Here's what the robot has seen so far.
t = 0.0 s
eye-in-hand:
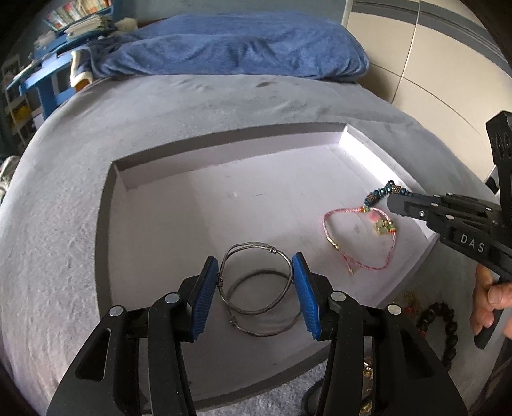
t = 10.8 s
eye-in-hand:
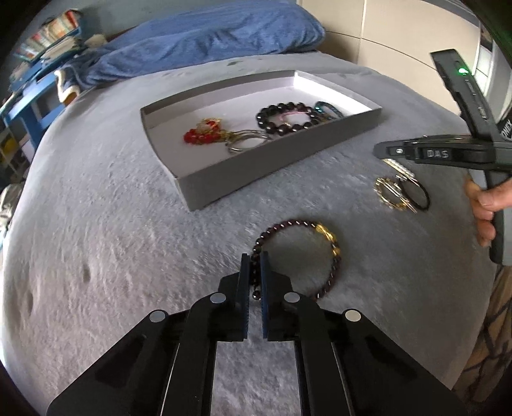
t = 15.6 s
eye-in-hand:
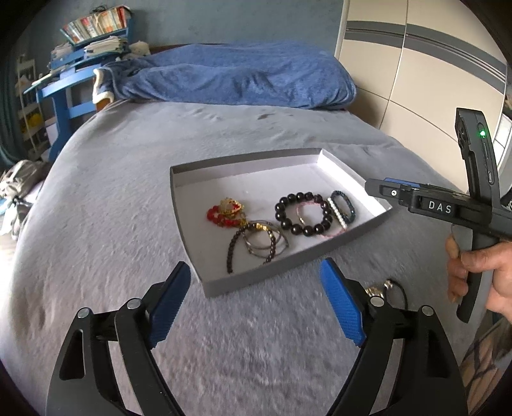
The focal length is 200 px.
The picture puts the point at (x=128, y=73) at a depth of 64.3 centimeters.
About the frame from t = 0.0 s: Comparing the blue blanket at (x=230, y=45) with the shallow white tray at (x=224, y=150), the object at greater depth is the blue blanket.
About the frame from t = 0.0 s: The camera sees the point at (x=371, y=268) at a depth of 13.8 centimeters.
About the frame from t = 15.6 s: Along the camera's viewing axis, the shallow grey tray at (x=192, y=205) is 26.0 centimeters out.
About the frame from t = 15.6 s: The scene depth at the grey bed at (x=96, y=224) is 20.7 centimeters.
